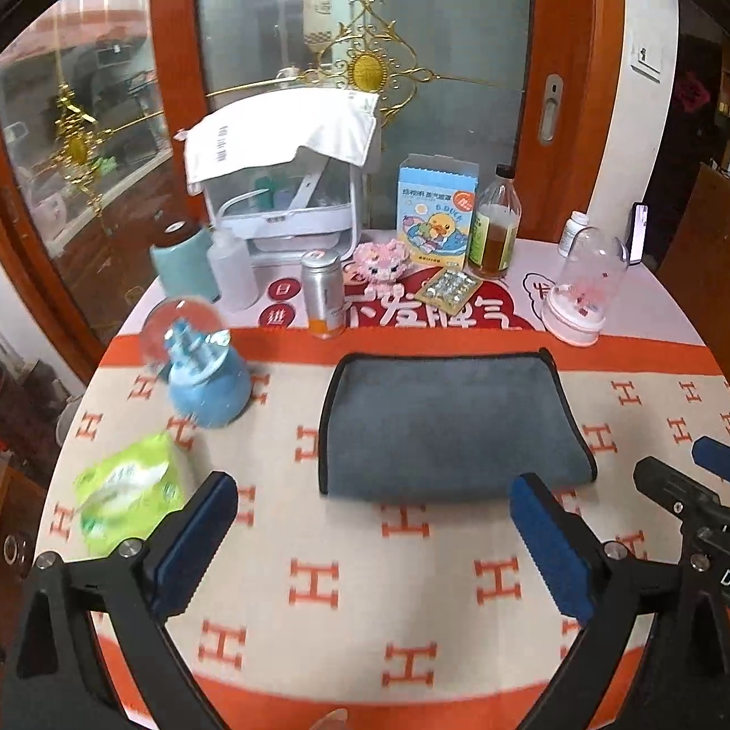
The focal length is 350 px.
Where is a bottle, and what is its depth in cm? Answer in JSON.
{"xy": [496, 225], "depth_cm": 47.0}
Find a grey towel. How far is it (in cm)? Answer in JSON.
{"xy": [451, 427], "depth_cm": 36.4}
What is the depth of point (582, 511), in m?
0.307
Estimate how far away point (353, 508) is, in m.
0.323
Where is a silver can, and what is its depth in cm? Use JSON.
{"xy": [323, 292], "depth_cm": 40.9}
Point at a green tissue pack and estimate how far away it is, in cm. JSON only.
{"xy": [131, 494], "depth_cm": 25.9}
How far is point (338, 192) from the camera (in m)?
0.479
